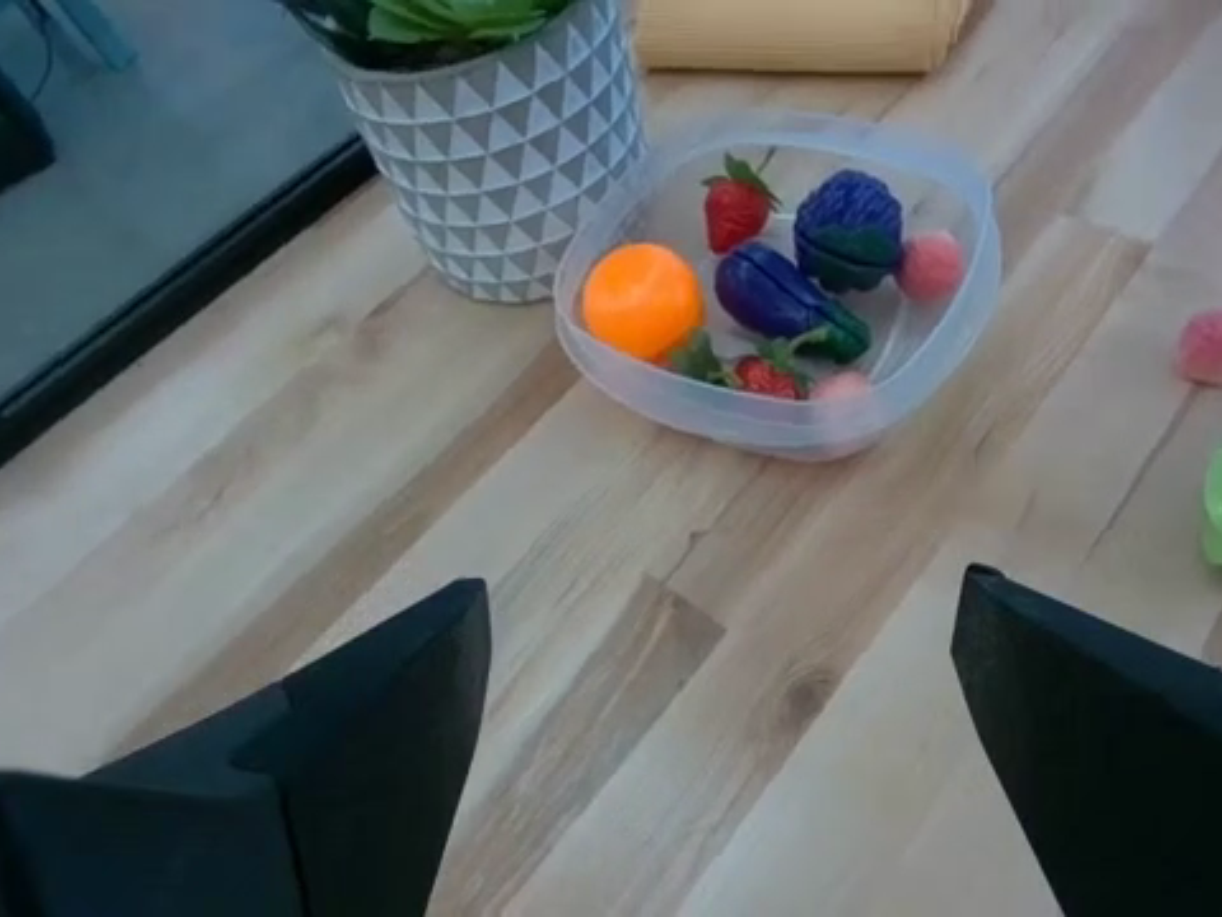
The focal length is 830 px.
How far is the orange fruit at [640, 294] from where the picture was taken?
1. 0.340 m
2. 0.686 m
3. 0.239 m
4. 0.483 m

1

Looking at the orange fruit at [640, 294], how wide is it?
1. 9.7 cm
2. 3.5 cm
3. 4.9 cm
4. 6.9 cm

3

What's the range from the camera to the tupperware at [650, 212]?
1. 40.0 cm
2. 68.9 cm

1

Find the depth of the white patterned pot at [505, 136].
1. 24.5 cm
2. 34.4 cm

2

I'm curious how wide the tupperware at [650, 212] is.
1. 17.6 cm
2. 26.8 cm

1

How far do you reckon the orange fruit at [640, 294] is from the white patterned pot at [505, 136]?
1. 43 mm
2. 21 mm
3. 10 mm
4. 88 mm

4

